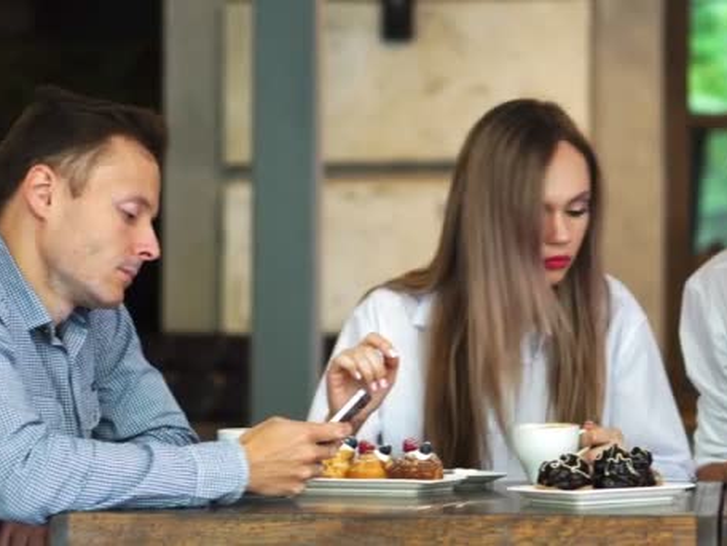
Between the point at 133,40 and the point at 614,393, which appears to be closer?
the point at 614,393

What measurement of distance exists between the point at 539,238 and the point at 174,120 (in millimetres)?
3281

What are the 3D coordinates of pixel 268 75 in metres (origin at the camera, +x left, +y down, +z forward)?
(0.22, -0.47, 6.19)

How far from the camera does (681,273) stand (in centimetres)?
816

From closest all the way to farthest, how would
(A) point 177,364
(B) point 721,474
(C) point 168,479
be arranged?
1. (C) point 168,479
2. (B) point 721,474
3. (A) point 177,364

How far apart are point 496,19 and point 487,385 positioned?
3164 millimetres

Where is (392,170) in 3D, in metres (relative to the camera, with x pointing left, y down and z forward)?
(-0.09, -0.31, 7.99)

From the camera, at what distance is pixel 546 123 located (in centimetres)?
505

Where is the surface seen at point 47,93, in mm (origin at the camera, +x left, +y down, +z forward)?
(512, -290, 4228)

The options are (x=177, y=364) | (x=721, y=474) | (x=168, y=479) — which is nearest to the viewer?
(x=168, y=479)

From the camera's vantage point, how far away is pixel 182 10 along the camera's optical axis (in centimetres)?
808

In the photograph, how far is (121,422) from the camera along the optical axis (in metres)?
4.47

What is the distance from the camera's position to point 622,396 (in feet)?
16.5

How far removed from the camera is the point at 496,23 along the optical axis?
7.92m

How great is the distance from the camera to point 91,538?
11.5 ft

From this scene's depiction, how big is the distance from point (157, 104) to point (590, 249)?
12.5 feet

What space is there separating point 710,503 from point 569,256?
1.34 m

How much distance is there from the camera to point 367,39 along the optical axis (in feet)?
26.1

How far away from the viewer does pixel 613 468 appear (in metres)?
3.69

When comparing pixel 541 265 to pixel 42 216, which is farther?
pixel 541 265

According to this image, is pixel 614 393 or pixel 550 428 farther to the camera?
pixel 614 393

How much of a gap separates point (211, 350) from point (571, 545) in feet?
14.8

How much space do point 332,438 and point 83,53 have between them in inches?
200
